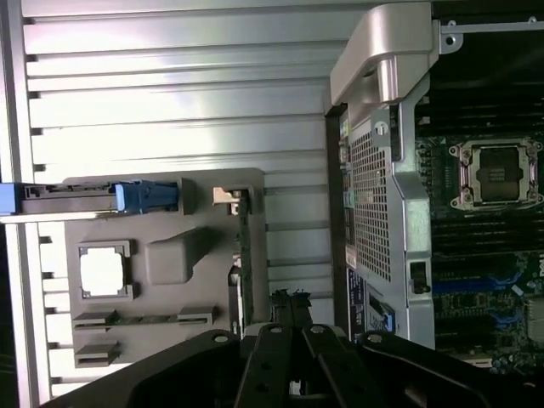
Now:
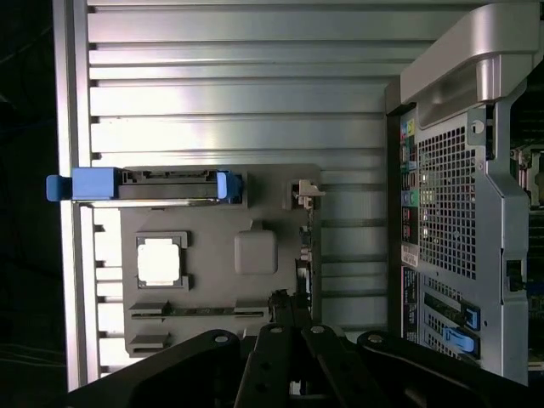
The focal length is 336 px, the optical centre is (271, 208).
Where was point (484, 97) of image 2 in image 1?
[385, 98]
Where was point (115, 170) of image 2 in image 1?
[16, 185]
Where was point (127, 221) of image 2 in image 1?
[71, 232]
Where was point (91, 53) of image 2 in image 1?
[29, 64]
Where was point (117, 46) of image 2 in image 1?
[55, 57]
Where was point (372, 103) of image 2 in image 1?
[313, 104]
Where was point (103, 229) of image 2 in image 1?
[50, 241]
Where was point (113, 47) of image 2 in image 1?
[51, 58]
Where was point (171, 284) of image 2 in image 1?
[115, 293]
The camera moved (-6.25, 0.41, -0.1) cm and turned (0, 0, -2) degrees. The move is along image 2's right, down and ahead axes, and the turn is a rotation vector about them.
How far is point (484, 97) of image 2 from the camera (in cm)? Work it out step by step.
Same point in image 1: (385, 98)
Lens distortion: small
Corrected for the turn = (385, 98) rotated by (0, 0, 2) degrees = (389, 102)
Disparity in x = 389 - 484 = -95 px
Pixels from centre = 389 - 271 = 118 px
Depth = (focal length · move right - pixels from centre · move ahead) / disparity = (336 · (-6.25) - 118 · (-0.1)) / (-95) = (-2100 - (-11.8)) / (-95) = -2088.2 / (-95) = 22.0 cm
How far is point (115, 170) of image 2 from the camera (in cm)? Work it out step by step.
Same point in image 1: (16, 185)
Lens distortion: small
Corrected for the turn = (16, 185) rotated by (0, 0, 2) degrees = (17, 176)
Disparity in x = 17 - 115 = -98 px
Pixels from centre = 17 - 271 = -254 px
Depth = (focal length · move right - pixels from centre · move ahead) / disparity = (336 · (-6.25) - (-254) · (-0.1)) / (-98) = (-2100 - 25.4) / (-98) = -2125.4 / (-98) = 21.7 cm
